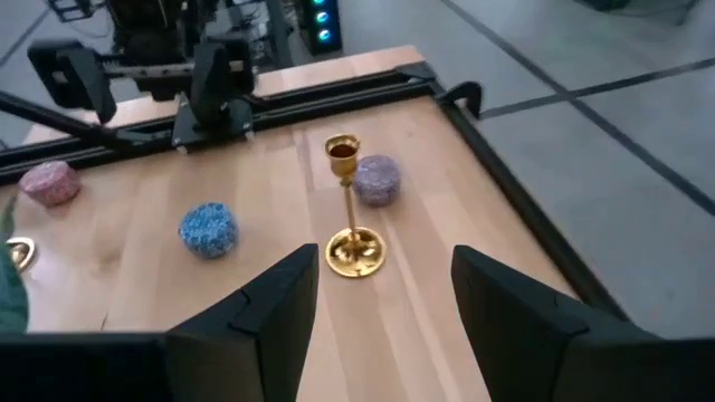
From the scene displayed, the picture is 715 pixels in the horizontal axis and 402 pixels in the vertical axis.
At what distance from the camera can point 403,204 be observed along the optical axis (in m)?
0.462

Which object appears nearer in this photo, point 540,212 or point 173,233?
point 540,212

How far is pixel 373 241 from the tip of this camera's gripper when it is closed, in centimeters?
31.3

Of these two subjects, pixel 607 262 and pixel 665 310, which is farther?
pixel 607 262

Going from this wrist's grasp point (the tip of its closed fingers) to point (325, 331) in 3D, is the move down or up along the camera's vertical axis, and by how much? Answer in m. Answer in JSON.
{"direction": "down", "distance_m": 0.113}

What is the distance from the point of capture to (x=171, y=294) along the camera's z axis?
0.402m

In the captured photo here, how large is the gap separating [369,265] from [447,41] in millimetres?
2531

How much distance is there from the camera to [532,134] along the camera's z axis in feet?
5.943

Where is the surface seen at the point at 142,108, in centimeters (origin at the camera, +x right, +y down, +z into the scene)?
(-39.4, -16.6, 66.6)

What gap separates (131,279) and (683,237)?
1.759m

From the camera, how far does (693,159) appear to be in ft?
5.283

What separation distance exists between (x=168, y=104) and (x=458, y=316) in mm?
623

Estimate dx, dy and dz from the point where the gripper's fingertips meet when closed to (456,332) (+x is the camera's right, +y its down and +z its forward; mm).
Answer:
(86, 110, 238)

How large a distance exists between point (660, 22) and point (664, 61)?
55.2 centimetres

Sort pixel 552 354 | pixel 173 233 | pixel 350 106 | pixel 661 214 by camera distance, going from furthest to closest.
pixel 661 214 > pixel 350 106 > pixel 173 233 > pixel 552 354

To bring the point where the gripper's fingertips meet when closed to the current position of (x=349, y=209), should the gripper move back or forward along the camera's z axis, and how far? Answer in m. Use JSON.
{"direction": "forward", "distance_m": 0.249}

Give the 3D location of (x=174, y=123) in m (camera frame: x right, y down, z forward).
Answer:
(-0.293, -0.122, 0.585)

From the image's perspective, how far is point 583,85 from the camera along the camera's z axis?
206.6 cm

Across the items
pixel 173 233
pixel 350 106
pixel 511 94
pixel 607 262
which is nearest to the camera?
pixel 173 233

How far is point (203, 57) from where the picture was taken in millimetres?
344

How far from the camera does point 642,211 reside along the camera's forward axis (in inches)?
56.82

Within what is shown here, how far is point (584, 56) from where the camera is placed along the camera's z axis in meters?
2.269

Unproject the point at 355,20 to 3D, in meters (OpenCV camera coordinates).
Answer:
(0.000, -1.439, 2.927)

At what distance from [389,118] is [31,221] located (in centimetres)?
53.4

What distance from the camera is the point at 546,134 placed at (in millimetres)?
1802

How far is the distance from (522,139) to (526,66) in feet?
2.400

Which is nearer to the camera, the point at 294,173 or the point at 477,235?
the point at 477,235
